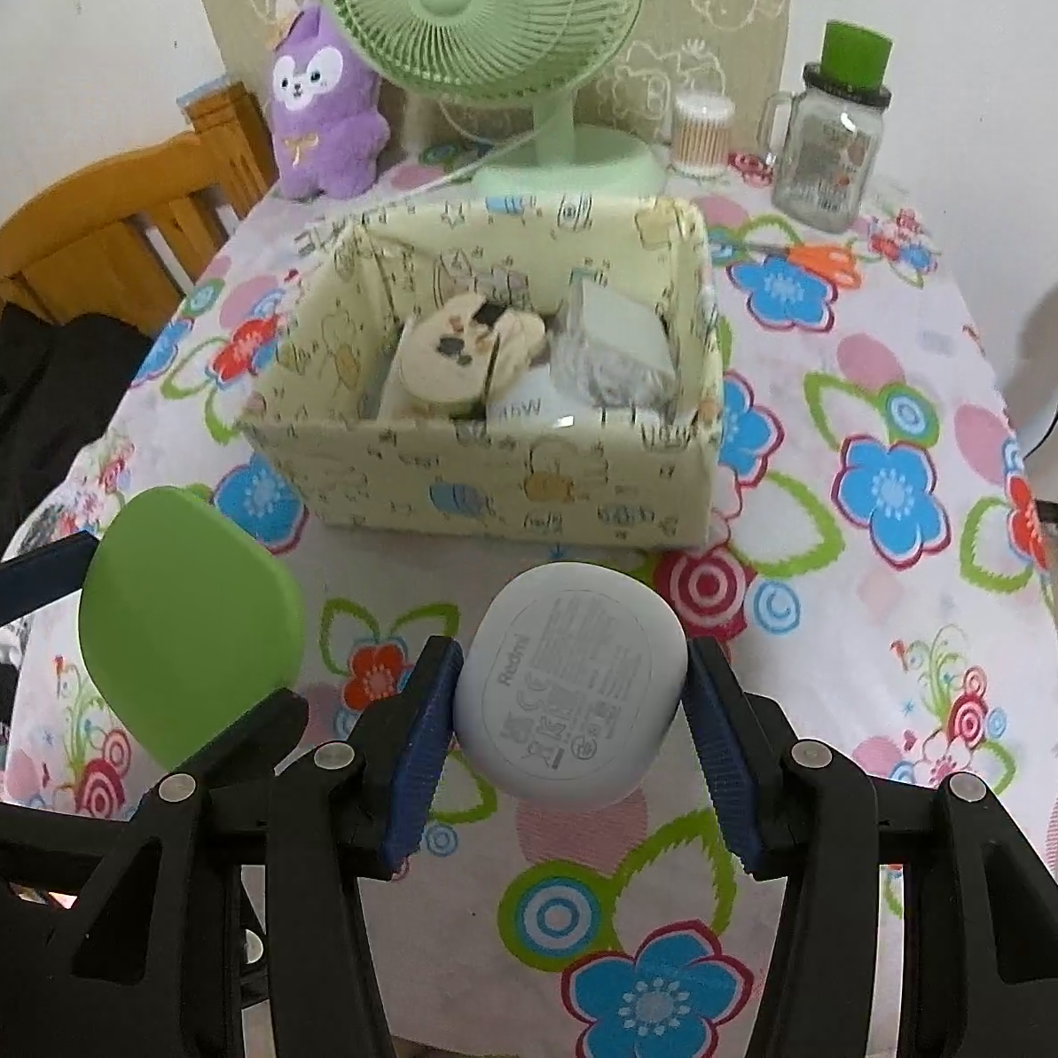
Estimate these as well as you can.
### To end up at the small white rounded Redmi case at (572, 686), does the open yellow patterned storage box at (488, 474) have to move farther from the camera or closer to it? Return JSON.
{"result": "closer"}

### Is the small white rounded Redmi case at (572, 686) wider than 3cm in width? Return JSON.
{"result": true}

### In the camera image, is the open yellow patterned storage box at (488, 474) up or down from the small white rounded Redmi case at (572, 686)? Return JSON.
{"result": "up"}

